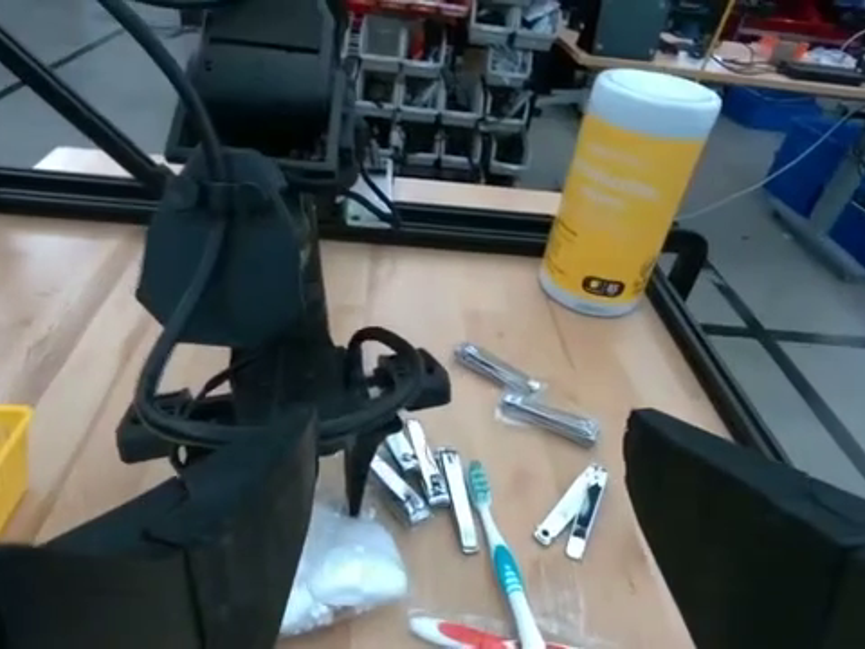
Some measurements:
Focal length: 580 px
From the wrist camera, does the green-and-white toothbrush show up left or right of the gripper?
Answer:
right
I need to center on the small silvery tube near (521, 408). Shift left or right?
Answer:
right
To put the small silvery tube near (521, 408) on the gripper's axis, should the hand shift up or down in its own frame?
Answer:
down
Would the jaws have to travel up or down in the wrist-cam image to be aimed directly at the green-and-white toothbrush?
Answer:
down
